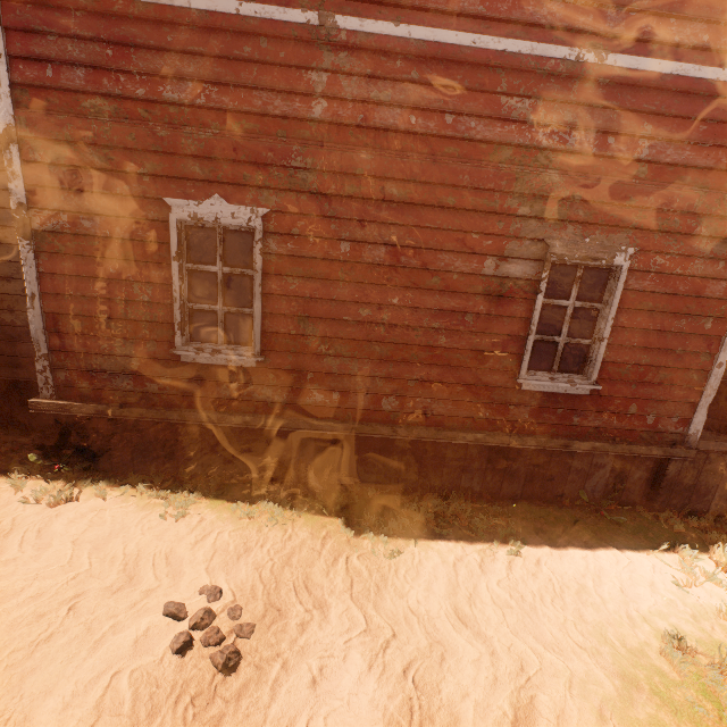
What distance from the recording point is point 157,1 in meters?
3.25

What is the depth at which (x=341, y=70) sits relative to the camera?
3.45 meters

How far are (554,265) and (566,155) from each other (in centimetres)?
468

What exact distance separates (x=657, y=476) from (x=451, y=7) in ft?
19.6

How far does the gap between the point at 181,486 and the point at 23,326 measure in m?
3.14

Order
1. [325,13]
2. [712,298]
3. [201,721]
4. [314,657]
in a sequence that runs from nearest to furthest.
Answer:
1. [201,721]
2. [314,657]
3. [325,13]
4. [712,298]

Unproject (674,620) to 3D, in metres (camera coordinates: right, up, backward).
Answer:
(2.89, -2.39, -3.38)

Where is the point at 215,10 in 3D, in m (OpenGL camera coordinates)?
(-1.34, 3.19, -3.29)

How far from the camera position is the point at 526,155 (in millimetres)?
3719

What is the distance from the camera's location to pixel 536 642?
10.1 feet

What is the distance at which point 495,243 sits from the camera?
3.95 meters

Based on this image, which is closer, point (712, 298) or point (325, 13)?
point (325, 13)

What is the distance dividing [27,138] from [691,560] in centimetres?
824

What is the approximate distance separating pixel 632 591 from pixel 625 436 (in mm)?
1799

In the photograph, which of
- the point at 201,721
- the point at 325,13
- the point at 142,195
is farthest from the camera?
the point at 142,195

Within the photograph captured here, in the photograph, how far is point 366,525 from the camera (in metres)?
4.12

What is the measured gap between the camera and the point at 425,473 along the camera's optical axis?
485 centimetres

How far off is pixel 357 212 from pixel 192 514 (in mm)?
3798

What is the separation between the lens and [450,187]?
3.78 metres

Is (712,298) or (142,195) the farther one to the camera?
(712,298)

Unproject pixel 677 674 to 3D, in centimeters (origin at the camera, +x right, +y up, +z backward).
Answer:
(251, -249, -291)

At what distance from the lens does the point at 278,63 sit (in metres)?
3.41

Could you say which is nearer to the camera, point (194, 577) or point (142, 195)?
point (194, 577)
